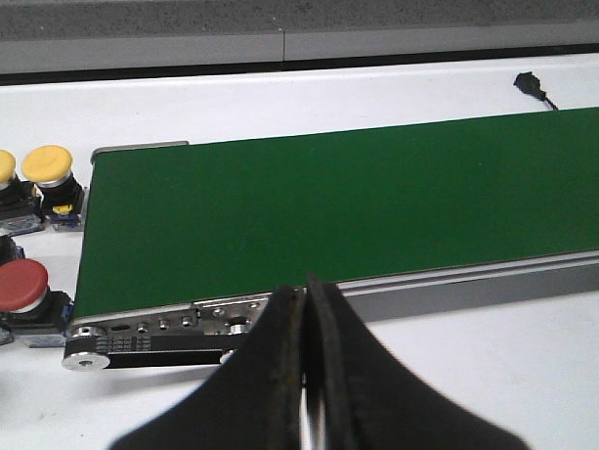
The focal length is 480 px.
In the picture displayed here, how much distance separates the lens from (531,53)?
61.6 centimetres

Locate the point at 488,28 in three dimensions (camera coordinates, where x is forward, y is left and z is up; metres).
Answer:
(0.579, -0.230, 0.239)

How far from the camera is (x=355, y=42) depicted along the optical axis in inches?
22.37

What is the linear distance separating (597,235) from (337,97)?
305mm

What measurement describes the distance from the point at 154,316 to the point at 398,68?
429 mm

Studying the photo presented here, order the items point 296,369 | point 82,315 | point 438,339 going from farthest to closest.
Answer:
point 438,339, point 82,315, point 296,369

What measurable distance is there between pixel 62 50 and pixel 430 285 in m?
0.464

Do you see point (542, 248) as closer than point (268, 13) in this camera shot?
Yes

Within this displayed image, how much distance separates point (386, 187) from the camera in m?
0.387

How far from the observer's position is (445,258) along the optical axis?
0.348 m

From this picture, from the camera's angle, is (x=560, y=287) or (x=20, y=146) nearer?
(x=560, y=287)

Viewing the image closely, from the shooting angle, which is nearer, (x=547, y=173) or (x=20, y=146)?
(x=547, y=173)

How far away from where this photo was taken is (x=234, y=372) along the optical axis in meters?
0.079

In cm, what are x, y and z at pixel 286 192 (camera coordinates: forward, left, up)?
(38.1, 1.0, 2.6)

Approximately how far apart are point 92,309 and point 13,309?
0.162 feet

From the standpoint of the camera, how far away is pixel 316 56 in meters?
0.578

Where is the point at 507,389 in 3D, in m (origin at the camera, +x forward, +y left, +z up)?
(0.363, -0.154, -0.122)

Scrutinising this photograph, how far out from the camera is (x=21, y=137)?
0.499m

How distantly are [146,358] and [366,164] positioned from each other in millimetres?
224

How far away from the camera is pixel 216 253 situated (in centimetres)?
34.5

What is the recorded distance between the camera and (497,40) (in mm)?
596

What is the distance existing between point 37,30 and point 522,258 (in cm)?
51.6

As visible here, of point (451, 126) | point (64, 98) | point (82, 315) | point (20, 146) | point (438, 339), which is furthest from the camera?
point (64, 98)
